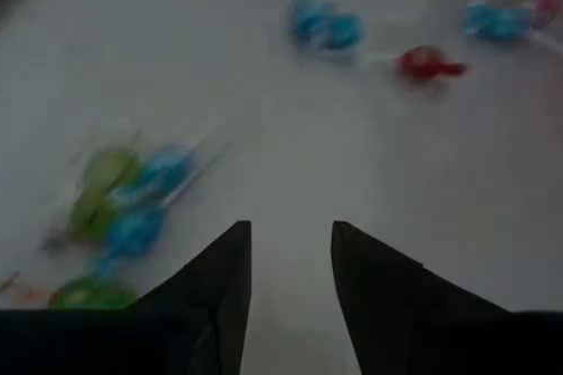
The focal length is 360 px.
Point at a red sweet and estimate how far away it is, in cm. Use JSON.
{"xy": [423, 64], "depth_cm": 22.0}
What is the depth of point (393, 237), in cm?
18.8
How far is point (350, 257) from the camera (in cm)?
8.9
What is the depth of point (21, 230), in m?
0.165
